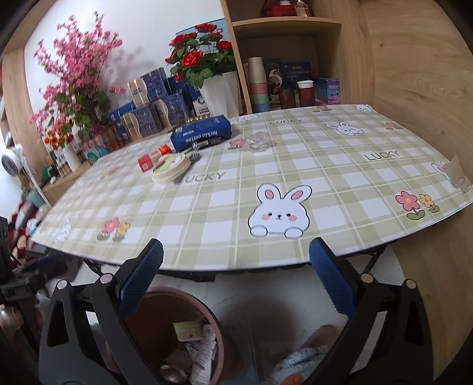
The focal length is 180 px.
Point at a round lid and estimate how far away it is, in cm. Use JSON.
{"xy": [171, 167], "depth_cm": 32.9}
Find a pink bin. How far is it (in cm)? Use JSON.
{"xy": [204, 307], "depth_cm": 26.9}
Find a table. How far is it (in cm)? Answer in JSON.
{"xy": [295, 166], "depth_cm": 28.0}
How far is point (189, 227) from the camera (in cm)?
22.1
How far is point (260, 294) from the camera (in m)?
0.57
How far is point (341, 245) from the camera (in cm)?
15.3
